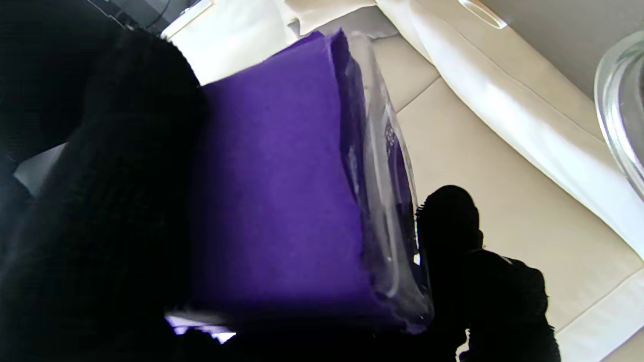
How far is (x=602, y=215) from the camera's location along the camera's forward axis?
1.102ft

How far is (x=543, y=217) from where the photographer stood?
36.4 centimetres

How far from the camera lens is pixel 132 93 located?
6.8 cm

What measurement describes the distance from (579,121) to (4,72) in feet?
1.695

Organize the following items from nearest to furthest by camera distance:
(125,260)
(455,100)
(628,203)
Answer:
(125,260), (628,203), (455,100)

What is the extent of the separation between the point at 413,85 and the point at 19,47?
20.99 inches

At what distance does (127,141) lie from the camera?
0.210 feet

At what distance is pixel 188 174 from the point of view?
0.074 meters

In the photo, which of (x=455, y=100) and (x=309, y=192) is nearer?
(x=309, y=192)

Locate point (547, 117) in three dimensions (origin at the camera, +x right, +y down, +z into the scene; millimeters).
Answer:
(286, -81, 410)

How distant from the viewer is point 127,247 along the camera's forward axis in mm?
59

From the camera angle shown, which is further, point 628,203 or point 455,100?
point 455,100

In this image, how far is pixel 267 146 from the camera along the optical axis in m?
0.069

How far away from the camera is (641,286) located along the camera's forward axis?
11.92 inches

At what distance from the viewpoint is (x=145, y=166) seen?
65 millimetres

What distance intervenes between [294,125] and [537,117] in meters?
0.453

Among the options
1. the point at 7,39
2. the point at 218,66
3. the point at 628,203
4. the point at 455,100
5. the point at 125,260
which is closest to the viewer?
the point at 125,260

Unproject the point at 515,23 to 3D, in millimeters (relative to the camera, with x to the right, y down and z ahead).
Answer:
(313, -254, 523)

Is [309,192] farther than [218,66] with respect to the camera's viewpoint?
No

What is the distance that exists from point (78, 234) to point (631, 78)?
16.2 centimetres

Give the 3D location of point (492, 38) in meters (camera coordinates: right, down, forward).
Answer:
(0.290, -0.243, 0.552)

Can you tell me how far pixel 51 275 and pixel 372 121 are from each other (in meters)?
0.068

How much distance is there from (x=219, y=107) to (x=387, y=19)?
713 millimetres
